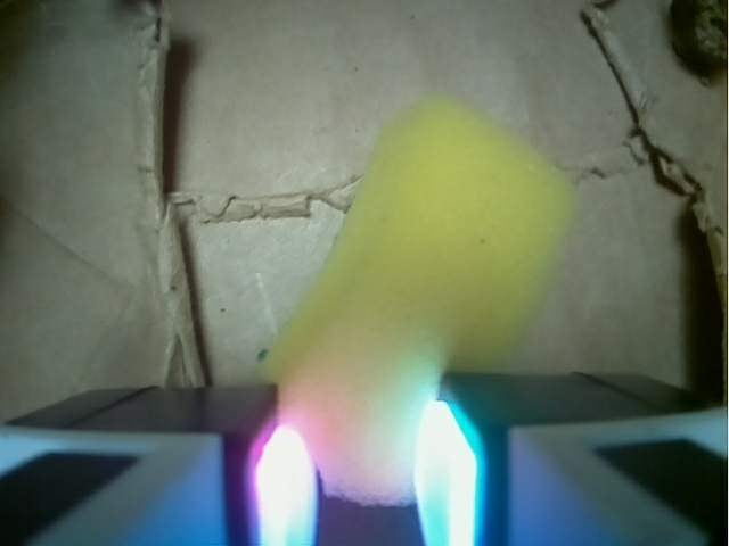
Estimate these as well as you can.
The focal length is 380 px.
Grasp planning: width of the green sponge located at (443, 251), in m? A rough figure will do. about 0.04 m
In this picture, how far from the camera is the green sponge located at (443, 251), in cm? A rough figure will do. about 8 cm
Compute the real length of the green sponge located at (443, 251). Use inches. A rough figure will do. about 3 in
